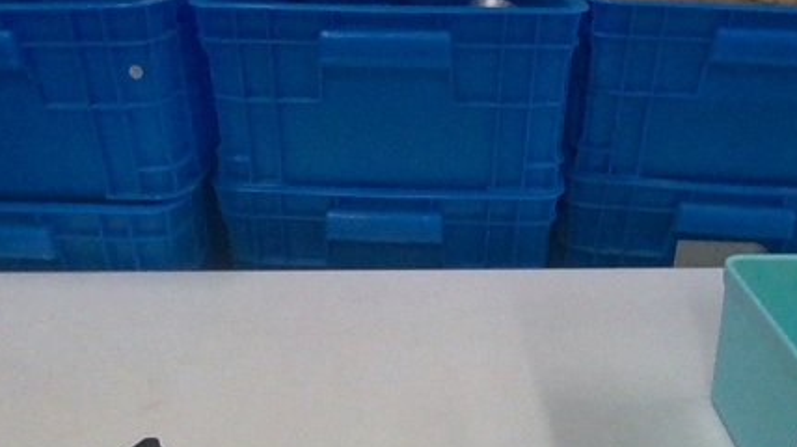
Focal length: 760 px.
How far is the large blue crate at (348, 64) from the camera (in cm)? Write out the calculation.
Real span ≈ 28.5 cm
Edges: (211, 64), (568, 64)
Apparent span = 568 - 211 = 357 px
Distance from the camera = focal length * real span / apparent span = 760 * 28.5 / 357 = 60.7 cm
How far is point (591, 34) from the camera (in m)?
0.62
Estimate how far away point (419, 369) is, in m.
0.52
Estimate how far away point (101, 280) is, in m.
0.61
